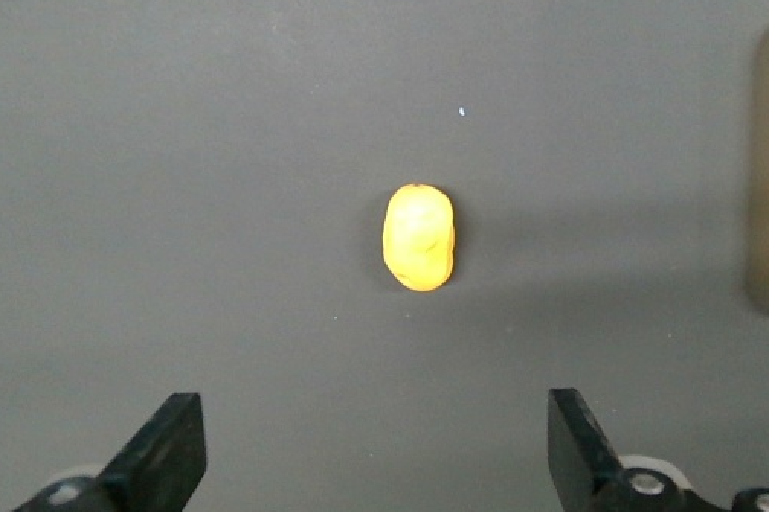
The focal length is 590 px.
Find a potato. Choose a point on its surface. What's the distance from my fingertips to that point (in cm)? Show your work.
Where the fingertips would meet: pixel (378, 429), depth ≈ 16.4 cm
Potato: pixel (420, 238), depth ≈ 47.5 cm
Ahead = object depth − fingertip depth = 47.5 − 16.4 = 31.1 cm
Right of the fingertips ≈ 1.4 cm
Down from the fingertips ≈ -3.6 cm
Distance = √(ahead² + right² + down²) = √(31.1² + 1.4² + (-3.6)²) = 31.3 cm
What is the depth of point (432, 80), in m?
0.506
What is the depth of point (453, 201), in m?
0.527
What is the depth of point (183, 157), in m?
0.526
